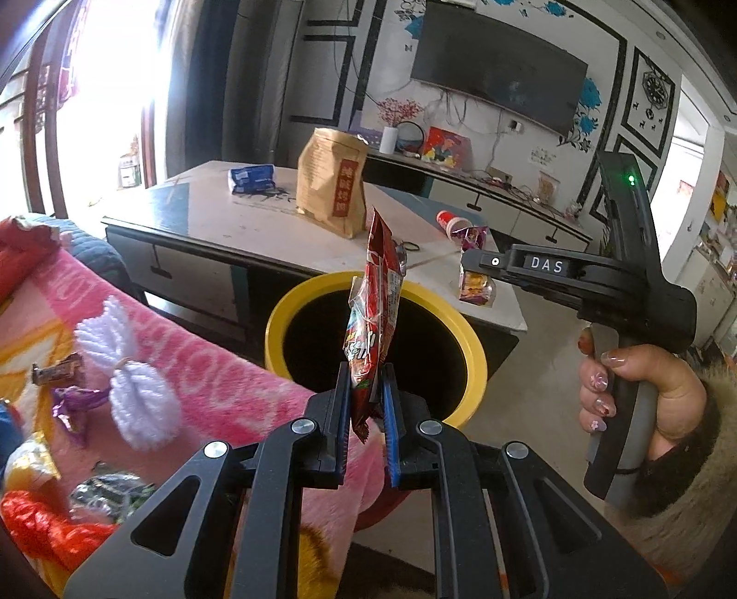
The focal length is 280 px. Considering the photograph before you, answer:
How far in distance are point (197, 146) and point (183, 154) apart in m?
0.13

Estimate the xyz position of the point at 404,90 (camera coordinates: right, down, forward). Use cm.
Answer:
(27.4, -155.5, 163.2)

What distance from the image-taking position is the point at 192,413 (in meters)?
0.17

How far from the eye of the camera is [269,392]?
0.649 feet

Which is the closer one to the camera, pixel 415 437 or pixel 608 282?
pixel 415 437

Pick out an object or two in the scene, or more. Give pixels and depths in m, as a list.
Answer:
- pink blanket (221, 387): 0.190 m
- red wrapper (373, 318): 0.117 m
- yellow bin (465, 332): 0.372 m

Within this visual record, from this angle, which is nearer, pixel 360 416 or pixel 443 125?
pixel 360 416

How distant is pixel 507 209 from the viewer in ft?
5.39

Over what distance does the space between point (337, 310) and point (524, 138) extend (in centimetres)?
209.8

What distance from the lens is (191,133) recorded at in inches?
49.37

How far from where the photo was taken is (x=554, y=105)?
1.34m

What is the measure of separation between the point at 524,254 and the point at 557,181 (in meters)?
2.29

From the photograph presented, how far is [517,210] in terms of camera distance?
1.62m

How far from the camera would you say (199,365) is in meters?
0.20

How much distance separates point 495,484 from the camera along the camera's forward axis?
0.203ft

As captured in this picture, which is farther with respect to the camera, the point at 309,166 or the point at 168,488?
the point at 309,166

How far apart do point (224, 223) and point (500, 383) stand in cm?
117.6

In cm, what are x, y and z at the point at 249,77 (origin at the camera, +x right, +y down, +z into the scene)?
(-83.4, -160.2, 140.2)
